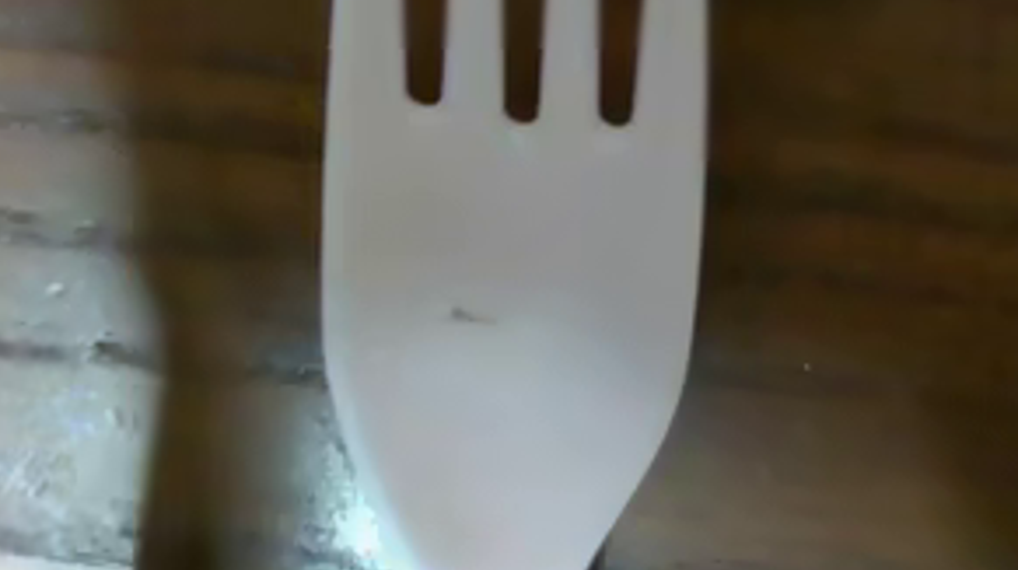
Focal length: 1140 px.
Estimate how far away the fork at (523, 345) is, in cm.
8.2
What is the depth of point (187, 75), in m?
0.077
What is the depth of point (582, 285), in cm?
8.2
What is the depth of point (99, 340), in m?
0.085
